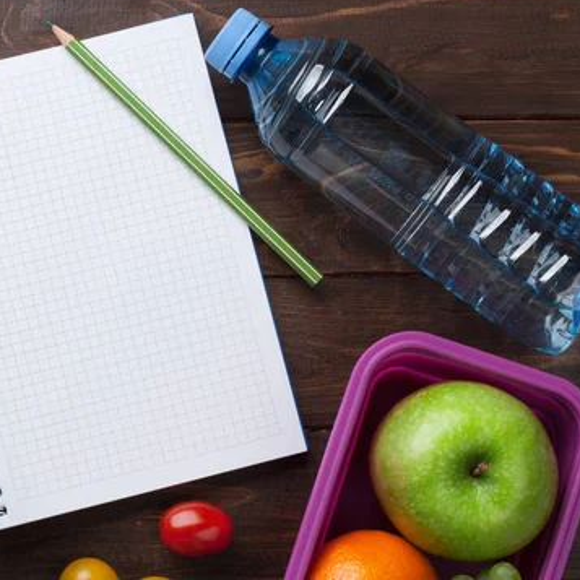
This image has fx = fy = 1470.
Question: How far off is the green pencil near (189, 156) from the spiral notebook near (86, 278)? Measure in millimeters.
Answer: approx. 74 mm

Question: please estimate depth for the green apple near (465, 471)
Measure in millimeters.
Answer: approx. 614 mm

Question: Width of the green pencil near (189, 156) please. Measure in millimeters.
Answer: approx. 6 mm

